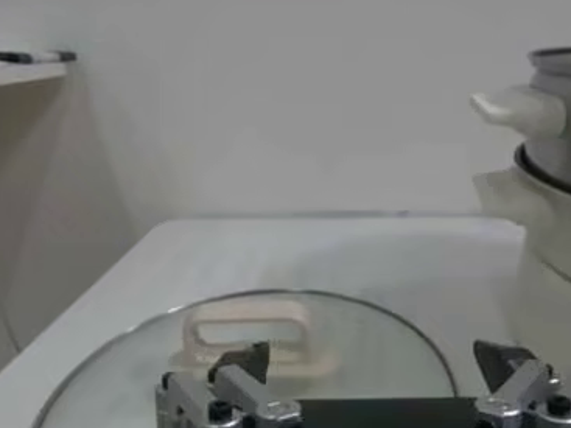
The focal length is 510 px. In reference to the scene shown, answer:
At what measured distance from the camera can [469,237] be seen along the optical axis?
588 mm

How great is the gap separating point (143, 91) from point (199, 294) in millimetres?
304

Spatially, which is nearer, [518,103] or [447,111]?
[518,103]

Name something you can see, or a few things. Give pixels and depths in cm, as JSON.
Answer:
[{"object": "lid", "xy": [358, 347], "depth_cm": 40.0}]

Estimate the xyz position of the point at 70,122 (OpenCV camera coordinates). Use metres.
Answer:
(-0.279, -0.120, 0.712)

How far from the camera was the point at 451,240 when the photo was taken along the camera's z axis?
0.582 m

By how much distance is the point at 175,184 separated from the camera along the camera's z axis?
71.6 centimetres

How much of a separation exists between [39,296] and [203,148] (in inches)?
14.19

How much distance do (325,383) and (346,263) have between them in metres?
0.200

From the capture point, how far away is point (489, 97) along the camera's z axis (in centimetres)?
32.1

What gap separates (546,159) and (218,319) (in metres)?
0.234

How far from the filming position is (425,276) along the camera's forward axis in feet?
1.661

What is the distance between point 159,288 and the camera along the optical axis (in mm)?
531

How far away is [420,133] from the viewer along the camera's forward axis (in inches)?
24.87

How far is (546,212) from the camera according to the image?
29.6 centimetres

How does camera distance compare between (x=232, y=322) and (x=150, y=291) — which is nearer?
(x=232, y=322)

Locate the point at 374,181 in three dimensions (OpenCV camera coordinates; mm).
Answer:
(117, -42, 664)
